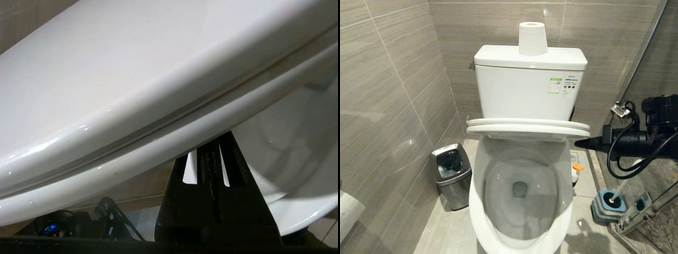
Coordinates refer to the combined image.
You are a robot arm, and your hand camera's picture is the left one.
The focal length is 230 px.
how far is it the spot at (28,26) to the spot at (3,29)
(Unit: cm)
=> Just about 5.2 centimetres.
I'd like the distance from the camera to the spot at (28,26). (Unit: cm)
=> About 57.6 centimetres.
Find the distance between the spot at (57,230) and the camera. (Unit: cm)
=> 61.5 centimetres, roughly.
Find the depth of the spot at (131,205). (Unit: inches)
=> Its depth is about 41.8 inches.
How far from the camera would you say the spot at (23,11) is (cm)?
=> I'd say 56.0 centimetres.
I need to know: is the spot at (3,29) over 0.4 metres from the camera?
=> Yes
